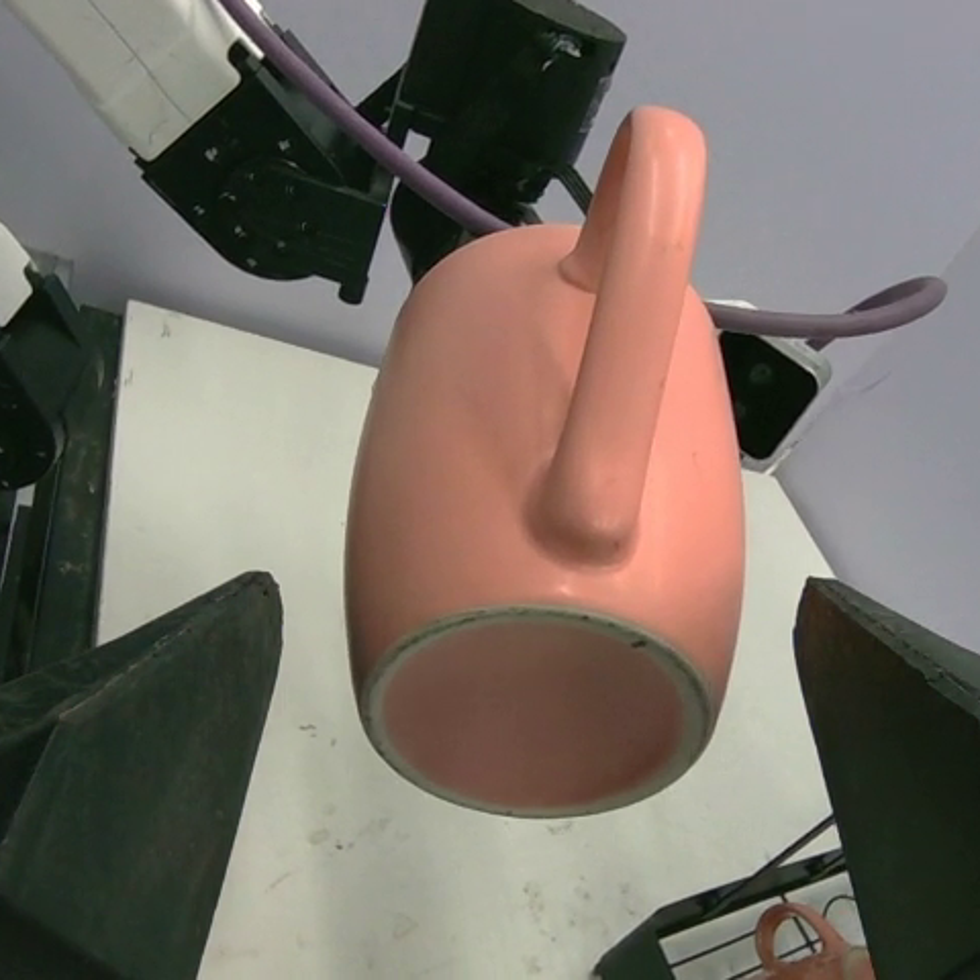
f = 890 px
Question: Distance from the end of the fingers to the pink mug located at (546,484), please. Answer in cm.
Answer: about 2.8 cm

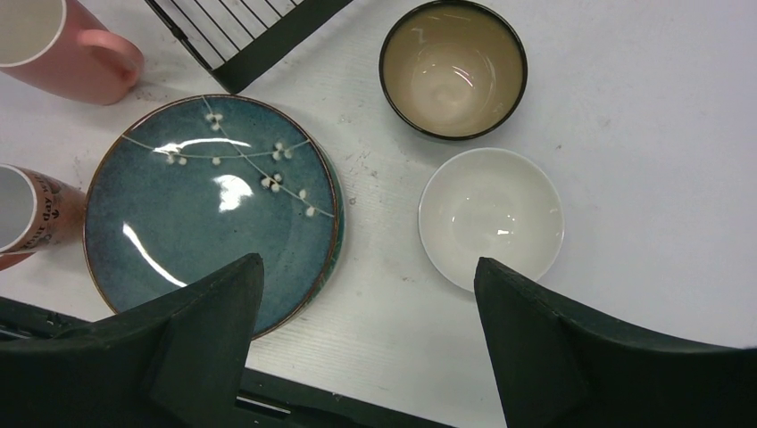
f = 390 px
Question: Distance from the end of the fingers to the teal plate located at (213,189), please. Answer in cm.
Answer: about 24.0 cm

